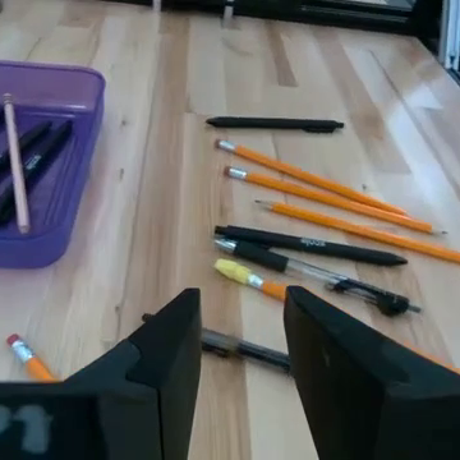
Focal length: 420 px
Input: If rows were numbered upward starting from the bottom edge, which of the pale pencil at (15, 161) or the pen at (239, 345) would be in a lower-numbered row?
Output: the pen
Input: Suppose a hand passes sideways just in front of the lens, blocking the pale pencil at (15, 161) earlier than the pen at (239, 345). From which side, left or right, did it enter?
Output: left
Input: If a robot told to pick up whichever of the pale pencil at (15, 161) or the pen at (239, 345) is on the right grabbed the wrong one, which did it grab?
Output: the pale pencil
